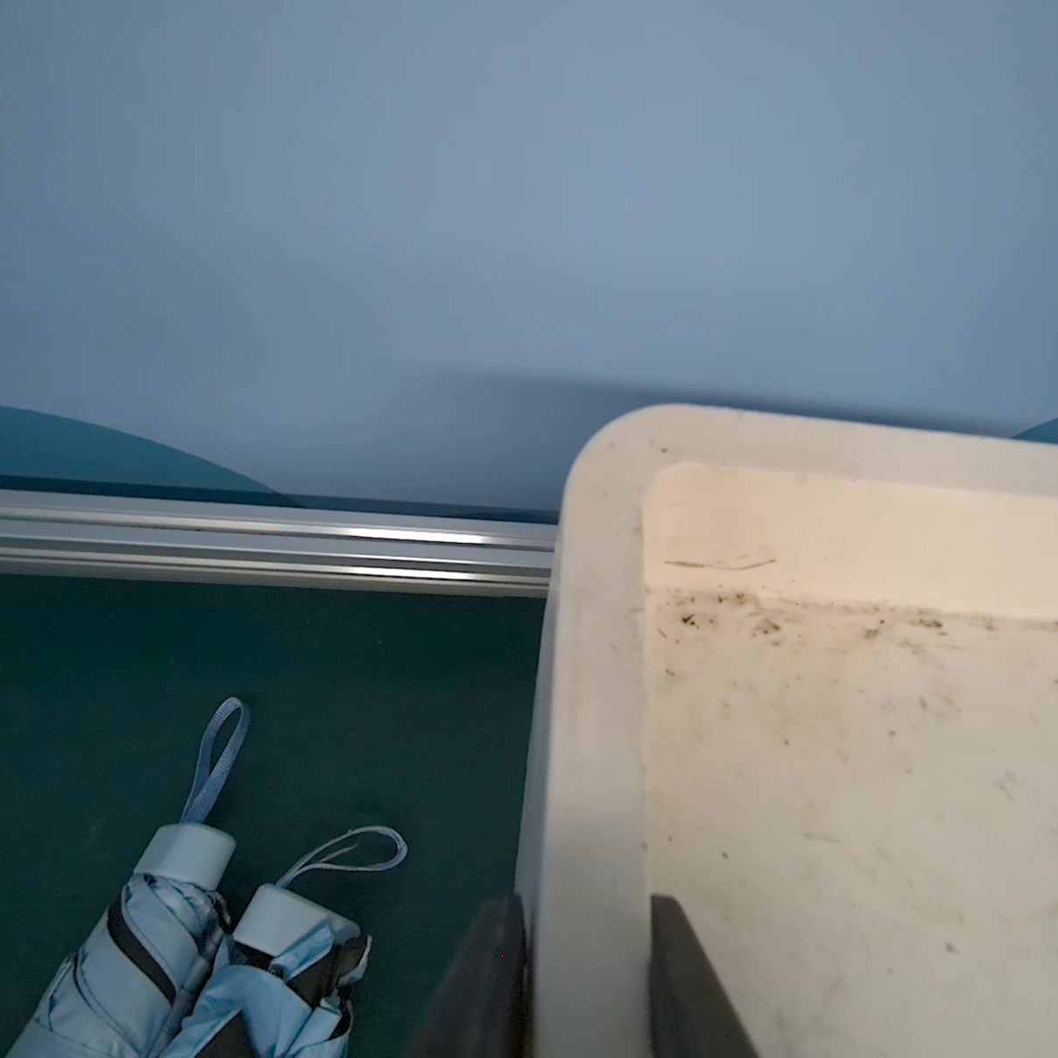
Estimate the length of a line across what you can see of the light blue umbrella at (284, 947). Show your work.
Physical size ≈ 5.6 cm
Opposite edges: (239, 923), (352, 984)
Size in the image = √((352 − 239)² + (984 − 923)²) = 128 px
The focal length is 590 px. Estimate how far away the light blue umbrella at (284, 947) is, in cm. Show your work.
Distance = focal length × physical size / size in the image = 590 × 5.6 / 128 = 25.8 cm
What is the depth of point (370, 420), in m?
0.327
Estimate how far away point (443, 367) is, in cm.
30.2
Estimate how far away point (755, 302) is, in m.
0.273
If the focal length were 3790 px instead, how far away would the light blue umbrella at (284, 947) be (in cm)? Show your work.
Distance = focal length × physical size / size in the image = 3790 × 5.6 / 128 = 165.8 cm
